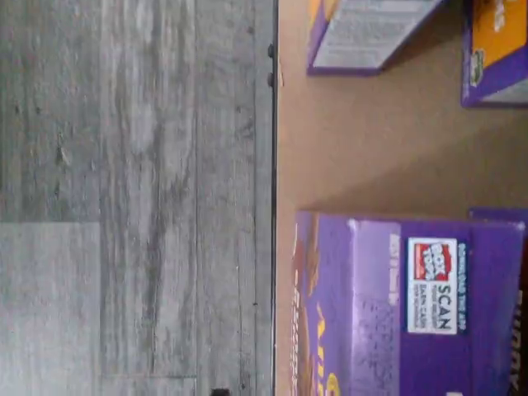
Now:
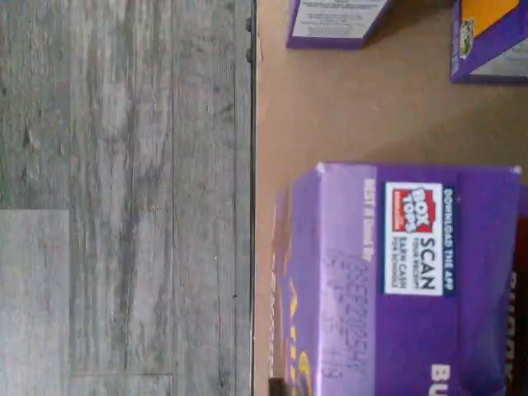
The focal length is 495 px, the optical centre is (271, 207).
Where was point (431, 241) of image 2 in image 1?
[447, 288]
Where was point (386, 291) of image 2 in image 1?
[409, 330]
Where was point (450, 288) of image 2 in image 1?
[463, 328]
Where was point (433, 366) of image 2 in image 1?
[448, 393]
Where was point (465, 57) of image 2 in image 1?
[475, 85]
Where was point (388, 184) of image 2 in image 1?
[410, 239]
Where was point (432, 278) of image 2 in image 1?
[448, 319]
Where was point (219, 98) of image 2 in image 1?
[240, 117]
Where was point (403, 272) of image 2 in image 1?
[423, 314]
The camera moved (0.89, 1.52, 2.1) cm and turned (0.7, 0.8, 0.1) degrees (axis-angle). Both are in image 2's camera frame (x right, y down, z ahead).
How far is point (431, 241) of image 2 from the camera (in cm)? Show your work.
In image 1: (447, 288)
Lens distortion: small
With the camera's turn undone = (447, 288) rotated by (-0.7, -0.8, -0.1) degrees = (440, 294)
Disparity in y = 294 − 241 = 53 px
Pixels from centre = 294 − 207 = 87 px
Depth = (focal length × move down − pixels from centre × move ahead) ÷ disparity = (495 × 1.52 − 87 × 2.1) ÷ 53 = (752.4 − 182.7) ÷ 53 = 569.7 ÷ 53 = 10.7 cm
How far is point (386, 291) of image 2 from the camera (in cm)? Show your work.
In image 1: (409, 330)
Lens distortion: small
With the camera's turn undone = (409, 330) rotated by (-0.7, -0.8, -0.1) degrees = (402, 336)
Disparity in y = 336 − 291 = 45 px
Pixels from centre = 336 − 207 = 129 px
Depth = (focal length × move down − pixels from centre × move ahead) ÷ disparity = (495 × 1.52 − 129 × 2.1) ÷ 45 = (752.4 − 270.9) ÷ 45 = 481.5 ÷ 45 = 10.7 cm
